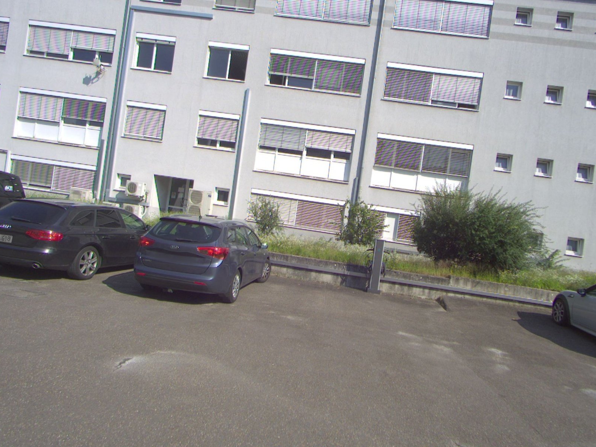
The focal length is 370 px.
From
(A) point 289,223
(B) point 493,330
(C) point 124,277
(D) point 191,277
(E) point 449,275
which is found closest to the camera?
(D) point 191,277

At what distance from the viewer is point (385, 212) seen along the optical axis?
16175 millimetres

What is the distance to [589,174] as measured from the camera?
51.0 feet

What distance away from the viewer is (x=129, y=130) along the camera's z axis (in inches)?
681

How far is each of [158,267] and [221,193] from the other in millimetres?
11107

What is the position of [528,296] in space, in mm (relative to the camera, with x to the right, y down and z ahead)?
(6575, 1994, 10253)

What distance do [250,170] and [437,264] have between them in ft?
30.1

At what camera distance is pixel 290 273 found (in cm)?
1089

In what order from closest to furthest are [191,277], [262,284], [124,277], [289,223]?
[191,277] → [124,277] → [262,284] → [289,223]

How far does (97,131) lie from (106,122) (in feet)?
2.31

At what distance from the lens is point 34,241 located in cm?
635

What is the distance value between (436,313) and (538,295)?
3.95m

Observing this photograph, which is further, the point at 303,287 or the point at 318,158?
the point at 318,158

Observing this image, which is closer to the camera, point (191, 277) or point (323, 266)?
point (191, 277)

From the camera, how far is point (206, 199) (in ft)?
53.2

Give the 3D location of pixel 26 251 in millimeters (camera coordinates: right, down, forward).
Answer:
(-4512, 461, 6236)

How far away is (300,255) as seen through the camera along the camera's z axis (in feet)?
37.2

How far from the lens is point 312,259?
10.9m

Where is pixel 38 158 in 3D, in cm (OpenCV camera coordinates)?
(-1211, -293, 1760)

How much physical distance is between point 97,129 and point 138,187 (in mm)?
3658

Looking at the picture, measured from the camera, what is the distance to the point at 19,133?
58.6 feet

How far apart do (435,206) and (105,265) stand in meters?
9.68

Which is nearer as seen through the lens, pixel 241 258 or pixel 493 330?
pixel 241 258
